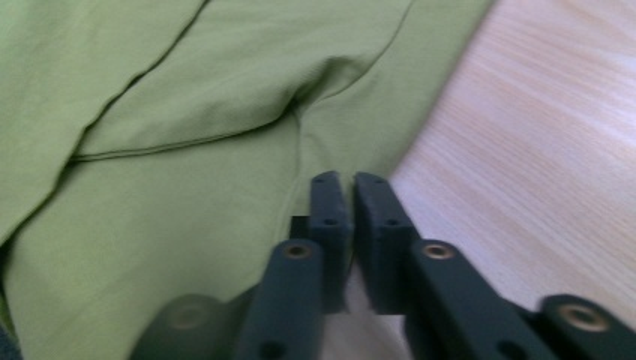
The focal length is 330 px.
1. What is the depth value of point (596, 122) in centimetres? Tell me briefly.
Measured from the camera, point (596, 122) is 12.5 cm away.
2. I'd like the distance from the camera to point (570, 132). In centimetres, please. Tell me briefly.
Point (570, 132) sits 12.3 cm from the camera.
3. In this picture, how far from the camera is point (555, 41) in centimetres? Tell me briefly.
Looking through the camera, point (555, 41) is about 14.6 cm away.
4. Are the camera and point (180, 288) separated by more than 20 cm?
nope
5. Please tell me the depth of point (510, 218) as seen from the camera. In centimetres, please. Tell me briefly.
From the lens, point (510, 218) is about 10.9 cm away.
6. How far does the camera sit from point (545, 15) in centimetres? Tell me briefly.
The z-distance from the camera to point (545, 15) is 15.4 cm.
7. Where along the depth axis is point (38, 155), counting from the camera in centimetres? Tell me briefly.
The photo places point (38, 155) at a depth of 12.7 cm.
